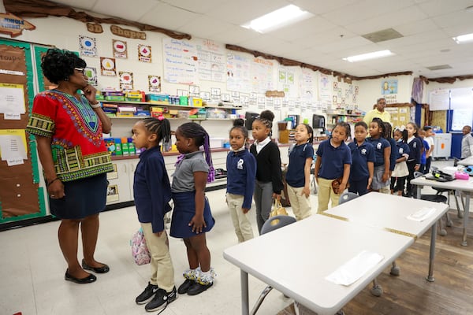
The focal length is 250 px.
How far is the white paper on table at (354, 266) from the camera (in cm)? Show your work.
Edge pixels: (335, 283), (376, 252)
Real span ≈ 20.6 cm
Span in pixels = √((376 − 335)² + (283 − 252)²) = 51 px
Distance = focal length × real span / span in pixels = 250 × 20.6 / 51 = 101.0 cm
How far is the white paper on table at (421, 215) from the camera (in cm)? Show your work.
Edge pixels: (412, 220), (435, 208)
Real span ≈ 16.4 cm
Span in pixels = √((435 − 412)² + (220 − 208)²) = 26 px
Distance = focal length × real span / span in pixels = 250 × 16.4 / 26 = 157.7 cm
